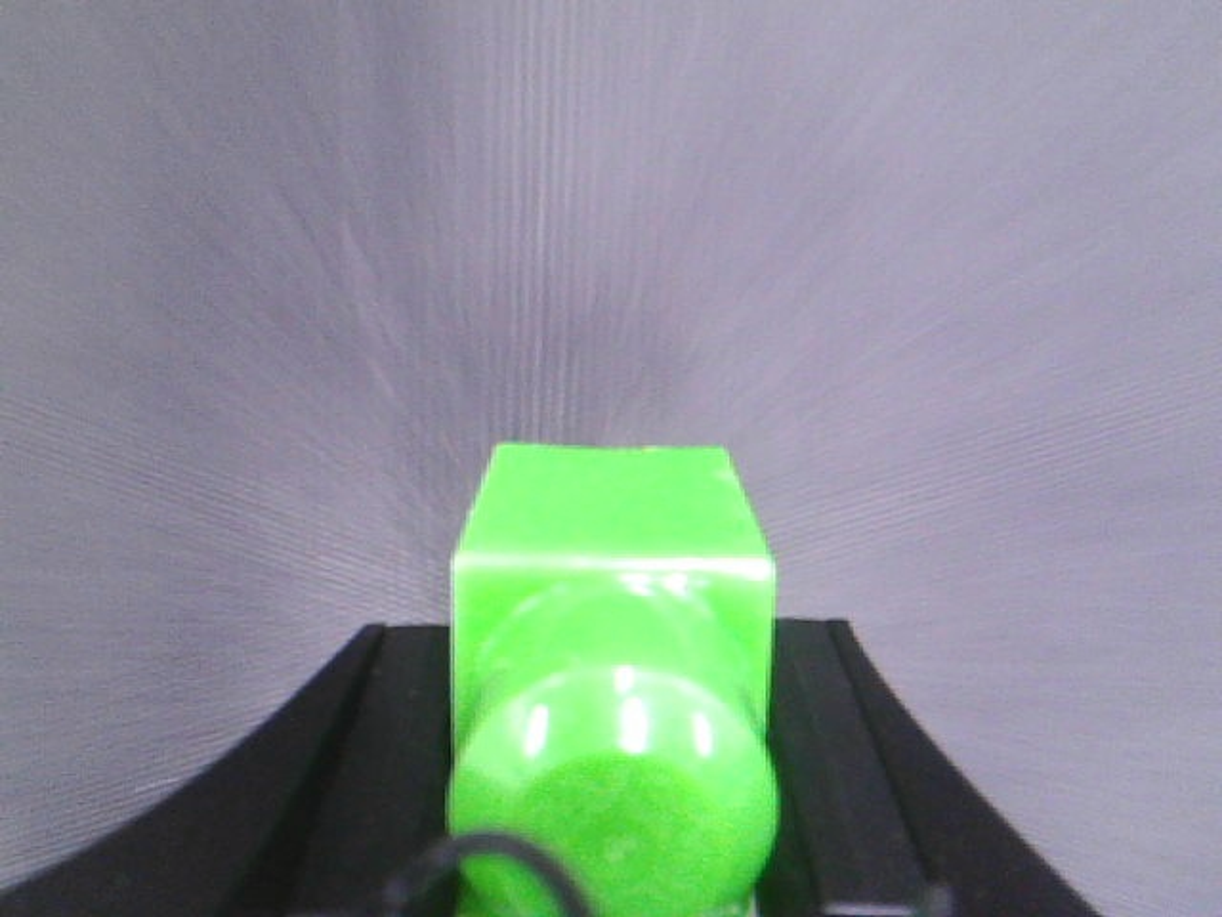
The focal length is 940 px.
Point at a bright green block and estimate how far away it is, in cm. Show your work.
Location: (617, 583)
Edges: (453, 678), (768, 683)
Span in pixels = √((768 - 453)² + (683 - 678)²) = 315 px
Physical span ≈ 3.0 cm
Depth = focal length · physical span / span in pixels = 940 · 3.0 / 315 = 9.0 cm
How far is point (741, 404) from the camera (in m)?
0.192
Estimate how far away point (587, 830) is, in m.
0.080
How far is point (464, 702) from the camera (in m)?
0.089
